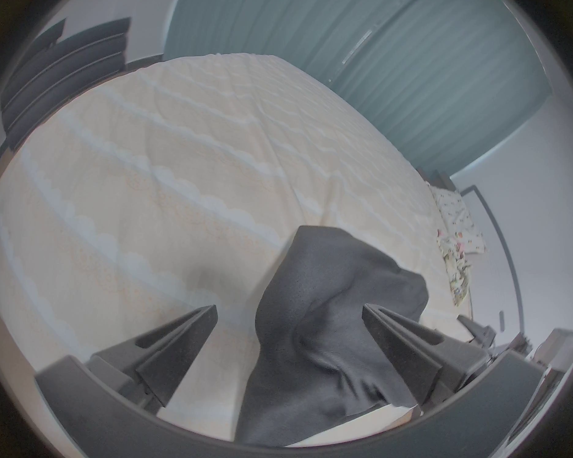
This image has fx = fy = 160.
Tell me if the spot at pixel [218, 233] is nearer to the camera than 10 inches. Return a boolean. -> true
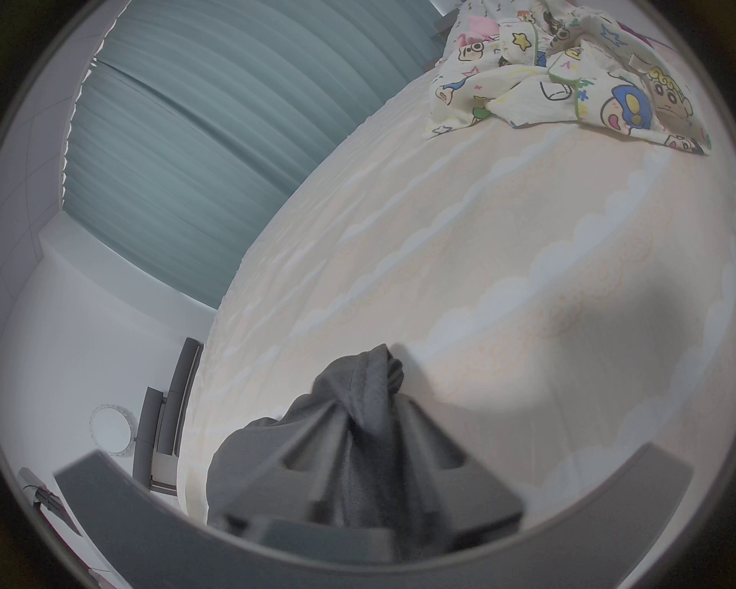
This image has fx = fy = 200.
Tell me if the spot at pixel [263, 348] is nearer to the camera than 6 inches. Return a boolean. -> false
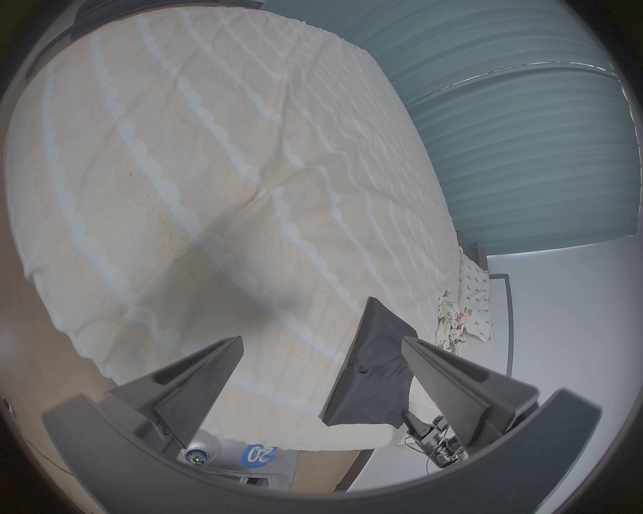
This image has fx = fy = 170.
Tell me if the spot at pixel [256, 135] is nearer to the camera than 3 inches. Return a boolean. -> false
